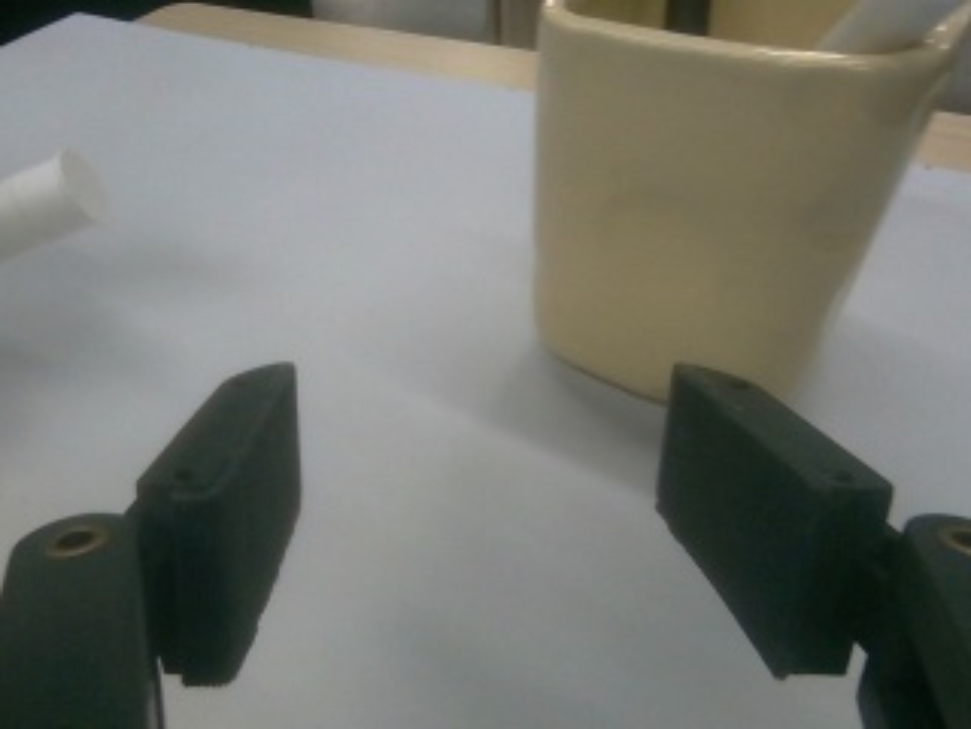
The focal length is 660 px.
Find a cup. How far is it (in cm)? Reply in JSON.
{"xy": [723, 198], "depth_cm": 14.5}
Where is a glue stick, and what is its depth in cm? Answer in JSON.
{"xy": [10, 214], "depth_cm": 21.4}
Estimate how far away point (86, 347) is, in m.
0.255
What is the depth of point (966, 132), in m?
0.336
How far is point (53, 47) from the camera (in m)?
0.482
